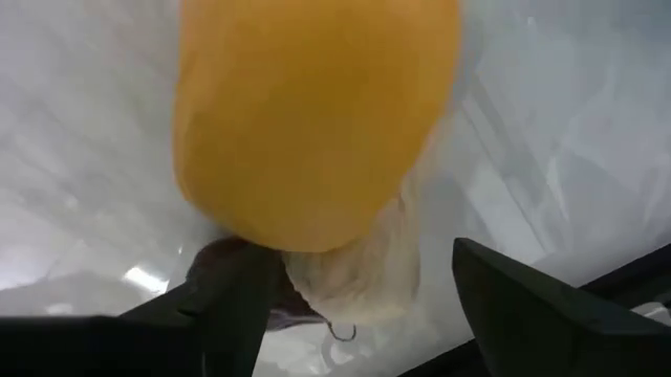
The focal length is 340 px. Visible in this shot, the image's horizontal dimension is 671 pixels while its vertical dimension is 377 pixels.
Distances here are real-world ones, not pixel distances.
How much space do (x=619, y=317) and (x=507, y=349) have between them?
0.03 meters

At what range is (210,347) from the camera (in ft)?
0.20

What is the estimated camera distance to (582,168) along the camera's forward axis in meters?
0.12

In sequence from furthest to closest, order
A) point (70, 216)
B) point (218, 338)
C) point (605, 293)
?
point (605, 293) → point (70, 216) → point (218, 338)

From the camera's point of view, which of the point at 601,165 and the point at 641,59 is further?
the point at 601,165

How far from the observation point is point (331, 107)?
2.09 inches

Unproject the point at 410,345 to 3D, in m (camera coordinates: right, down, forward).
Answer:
(0.038, 0.080, 0.175)

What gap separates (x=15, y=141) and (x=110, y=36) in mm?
43

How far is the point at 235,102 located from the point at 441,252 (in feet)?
0.36

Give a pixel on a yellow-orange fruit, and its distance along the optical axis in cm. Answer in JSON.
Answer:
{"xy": [316, 116], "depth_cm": 5.4}

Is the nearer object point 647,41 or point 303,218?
point 303,218

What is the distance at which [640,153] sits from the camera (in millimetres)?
117

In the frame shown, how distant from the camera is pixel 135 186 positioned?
0.10 m

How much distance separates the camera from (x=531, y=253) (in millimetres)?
142

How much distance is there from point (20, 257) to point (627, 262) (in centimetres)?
24.3

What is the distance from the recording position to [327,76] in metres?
0.05

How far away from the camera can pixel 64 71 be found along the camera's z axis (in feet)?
0.27

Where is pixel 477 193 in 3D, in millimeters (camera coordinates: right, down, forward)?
(50, 1, 120)
